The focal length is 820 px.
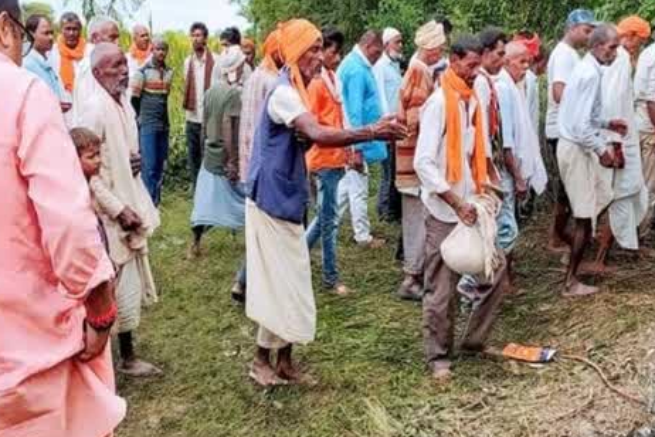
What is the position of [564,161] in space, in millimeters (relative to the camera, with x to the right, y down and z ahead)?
(1589, -383, 5395)

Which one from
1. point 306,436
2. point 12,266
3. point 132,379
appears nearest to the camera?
point 12,266

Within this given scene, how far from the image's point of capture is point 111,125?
14.6ft

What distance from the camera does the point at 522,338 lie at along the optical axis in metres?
4.90

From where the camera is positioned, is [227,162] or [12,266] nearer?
[12,266]

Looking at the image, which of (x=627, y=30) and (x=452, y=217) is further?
(x=627, y=30)

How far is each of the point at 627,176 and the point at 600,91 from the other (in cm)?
60

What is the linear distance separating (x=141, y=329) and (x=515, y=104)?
2.90 metres

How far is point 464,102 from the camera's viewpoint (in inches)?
175

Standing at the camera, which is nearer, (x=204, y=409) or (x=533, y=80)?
(x=204, y=409)

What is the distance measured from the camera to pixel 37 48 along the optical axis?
5987 millimetres

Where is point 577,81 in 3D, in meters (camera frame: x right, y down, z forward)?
(1.62, -0.88, 5.18)

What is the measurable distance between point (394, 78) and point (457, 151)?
3173 millimetres

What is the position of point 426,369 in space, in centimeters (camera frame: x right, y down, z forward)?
(55, 83, 455)

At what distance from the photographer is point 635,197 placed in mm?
5461

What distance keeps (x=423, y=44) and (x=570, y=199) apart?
148 cm

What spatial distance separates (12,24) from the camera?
2.27 m

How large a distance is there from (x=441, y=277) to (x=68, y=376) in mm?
2473

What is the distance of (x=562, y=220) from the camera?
5.98 meters

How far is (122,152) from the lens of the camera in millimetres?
4519

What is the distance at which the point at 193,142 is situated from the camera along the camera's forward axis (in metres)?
8.50

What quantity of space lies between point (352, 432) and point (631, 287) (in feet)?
7.83

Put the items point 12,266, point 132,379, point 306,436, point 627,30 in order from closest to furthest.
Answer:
point 12,266 → point 306,436 → point 132,379 → point 627,30
